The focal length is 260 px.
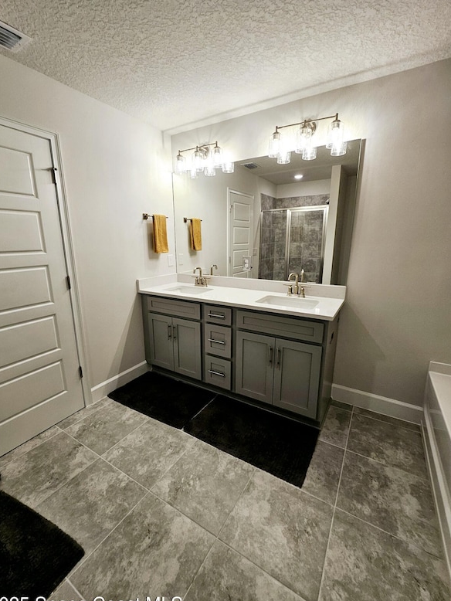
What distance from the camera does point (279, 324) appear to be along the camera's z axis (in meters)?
1.90

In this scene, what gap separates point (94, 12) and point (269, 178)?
1.50 m

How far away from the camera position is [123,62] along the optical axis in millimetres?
1636

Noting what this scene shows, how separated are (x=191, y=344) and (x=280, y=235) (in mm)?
1271

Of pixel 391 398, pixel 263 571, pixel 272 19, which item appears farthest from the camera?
pixel 391 398

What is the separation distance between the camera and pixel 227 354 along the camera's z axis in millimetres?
2190

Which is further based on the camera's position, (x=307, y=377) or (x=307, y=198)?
(x=307, y=198)

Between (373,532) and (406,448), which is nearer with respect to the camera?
(373,532)

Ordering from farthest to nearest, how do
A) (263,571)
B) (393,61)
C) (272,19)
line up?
(393,61) → (272,19) → (263,571)

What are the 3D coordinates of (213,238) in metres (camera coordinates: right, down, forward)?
(-0.13, -0.65, 2.74)

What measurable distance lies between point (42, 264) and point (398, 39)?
256cm

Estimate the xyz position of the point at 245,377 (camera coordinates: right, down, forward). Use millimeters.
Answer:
(165, 633, 2138)

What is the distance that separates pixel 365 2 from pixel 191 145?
1695 millimetres

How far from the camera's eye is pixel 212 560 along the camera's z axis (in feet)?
3.69

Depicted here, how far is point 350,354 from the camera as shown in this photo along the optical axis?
221 cm

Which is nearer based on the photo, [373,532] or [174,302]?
[373,532]

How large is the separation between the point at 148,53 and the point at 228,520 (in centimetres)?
263

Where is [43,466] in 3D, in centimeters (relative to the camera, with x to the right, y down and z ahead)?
(-114, 104, 159)

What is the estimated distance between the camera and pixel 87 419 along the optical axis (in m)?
2.03

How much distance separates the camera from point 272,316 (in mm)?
1918

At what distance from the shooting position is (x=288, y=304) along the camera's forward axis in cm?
220

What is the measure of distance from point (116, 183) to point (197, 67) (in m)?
1.05

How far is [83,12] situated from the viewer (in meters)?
1.28
